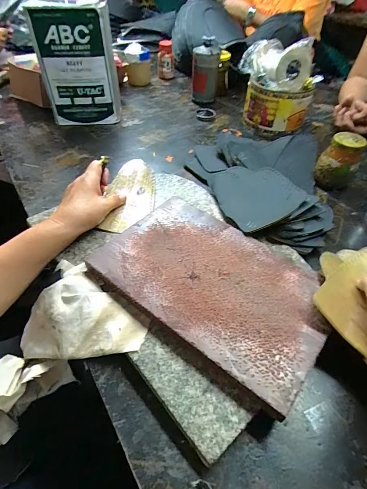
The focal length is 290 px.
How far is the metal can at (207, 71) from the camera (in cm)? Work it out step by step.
Edge pixels: (207, 37), (202, 104)
Real size ≈ 18.8 cm
Apparent size = √((207 - 202)² + (104 - 37)²) = 67 px
Depth = focal length × real size / apparent size = 290 × 18.8 / 67 = 81.4 cm
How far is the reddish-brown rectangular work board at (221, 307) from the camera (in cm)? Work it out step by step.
Edge pixels: (98, 247), (296, 396)
Real size ≈ 31.3 cm
Apparent size = √((296 - 98)² + (396 - 247)²) = 248 px
Depth = focal length × real size / apparent size = 290 × 31.3 / 248 = 36.6 cm
